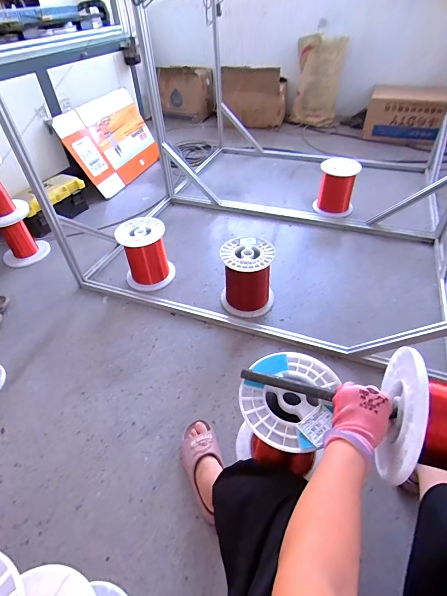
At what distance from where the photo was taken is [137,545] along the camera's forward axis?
0.74 m

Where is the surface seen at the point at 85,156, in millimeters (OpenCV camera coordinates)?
(-789, -808, 1842)

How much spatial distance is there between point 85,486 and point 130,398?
0.25m

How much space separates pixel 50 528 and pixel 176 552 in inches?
12.22

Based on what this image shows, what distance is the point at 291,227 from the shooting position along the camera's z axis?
1.63 metres

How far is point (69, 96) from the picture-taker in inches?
72.45

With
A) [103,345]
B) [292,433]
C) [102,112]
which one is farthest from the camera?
[102,112]

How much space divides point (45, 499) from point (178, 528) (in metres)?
0.35

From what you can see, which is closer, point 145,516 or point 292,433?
point 292,433

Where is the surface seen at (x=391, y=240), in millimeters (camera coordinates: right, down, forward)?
(751, -259, 1444)

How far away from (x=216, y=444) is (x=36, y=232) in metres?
1.41

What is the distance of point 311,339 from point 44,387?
0.89 m

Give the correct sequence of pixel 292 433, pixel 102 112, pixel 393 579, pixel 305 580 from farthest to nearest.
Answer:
pixel 102 112
pixel 393 579
pixel 292 433
pixel 305 580

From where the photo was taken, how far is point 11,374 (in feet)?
3.49

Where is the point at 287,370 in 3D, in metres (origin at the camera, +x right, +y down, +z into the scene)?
(0.113, 0.126, 0.567)

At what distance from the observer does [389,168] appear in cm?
221.5

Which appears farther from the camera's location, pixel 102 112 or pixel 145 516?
pixel 102 112

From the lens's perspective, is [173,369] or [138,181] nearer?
[173,369]

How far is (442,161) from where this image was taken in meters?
1.73

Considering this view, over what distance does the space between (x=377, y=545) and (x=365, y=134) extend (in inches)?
101.40

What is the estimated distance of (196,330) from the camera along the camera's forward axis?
3.875 feet

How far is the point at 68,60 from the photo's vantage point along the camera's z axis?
1794 millimetres

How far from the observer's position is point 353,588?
277mm
